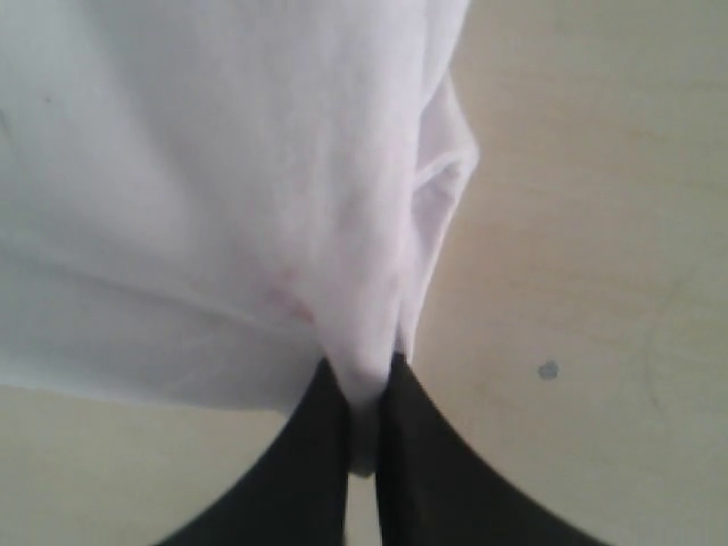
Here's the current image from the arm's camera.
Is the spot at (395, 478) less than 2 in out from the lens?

No.

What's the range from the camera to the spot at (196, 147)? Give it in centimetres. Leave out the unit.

11.3

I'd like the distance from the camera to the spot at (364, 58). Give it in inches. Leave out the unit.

4.0

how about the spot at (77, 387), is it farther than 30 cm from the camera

No.

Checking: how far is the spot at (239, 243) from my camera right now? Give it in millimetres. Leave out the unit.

119

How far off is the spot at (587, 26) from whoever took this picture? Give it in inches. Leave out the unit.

3.8

